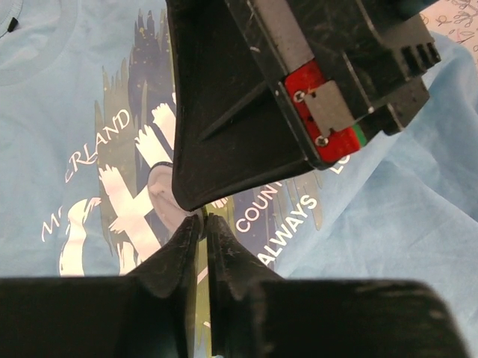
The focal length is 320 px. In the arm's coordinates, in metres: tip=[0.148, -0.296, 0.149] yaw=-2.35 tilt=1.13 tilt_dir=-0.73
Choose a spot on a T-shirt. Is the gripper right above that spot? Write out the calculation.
T-shirt: pixel (48, 130)
Going straight down, the gripper lands at: (222, 241)
Gap right in the image ≈ -0.175 m
Gap up in the image ≈ 0.111 m
Image right, in the arm's axes = (cos(yaw), sin(yaw)) = (cos(-2.35), sin(-2.35)) = (-0.703, -0.711)
Image up, in the arm's axes = (-sin(yaw), cos(yaw)) = (0.711, -0.703)
Move = gap right × image right + gap up × image up = -0.175 × (-0.703, -0.711) + 0.111 × (0.711, -0.703) = (0.202, 0.046) m
Goal = tip + move = (0.148, -0.296) + (0.202, 0.046) = (0.350, -0.250) m
Length of the move = √(0.202² + 0.046²) = 0.207 m
Lined up (within 0.02 m)? 0.207 ≥ 0.02, so no
